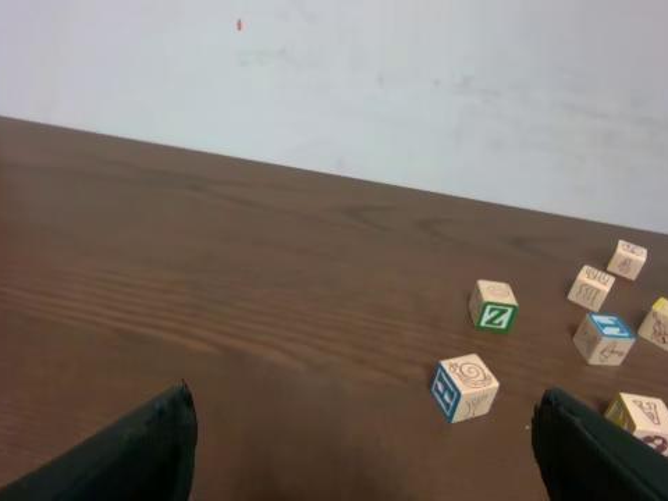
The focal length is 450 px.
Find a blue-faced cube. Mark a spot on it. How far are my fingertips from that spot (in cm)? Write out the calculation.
Where the fingertips would meet: pixel (362, 411), depth ≈ 9.5 cm
Blue-faced cube: pixel (606, 336), depth ≈ 35.0 cm
Forward = object depth − fingertip depth = 35.0 − 9.5 = 25.5 cm
Right of the fingertips ≈ 18.7 cm
Down from the fingertips ≈ 3.2 cm
Distance = √(forward² + right² + down²) = √(25.5² + 18.7² + 3.2²) = 31.8 cm
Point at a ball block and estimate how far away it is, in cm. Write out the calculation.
Pixel: (593, 283)
Opposite edges: (582, 306), (599, 271)
Size in pixels = √((599 − 582)² + (306 − 271)²) = 39 px
Physical size ≈ 3.7 cm
Depth = focal length × physical size / size in pixels = 450 × 3.7 / 39 = 42.7 cm
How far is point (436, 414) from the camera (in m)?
0.299
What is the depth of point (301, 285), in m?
0.393
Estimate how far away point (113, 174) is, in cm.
50.7
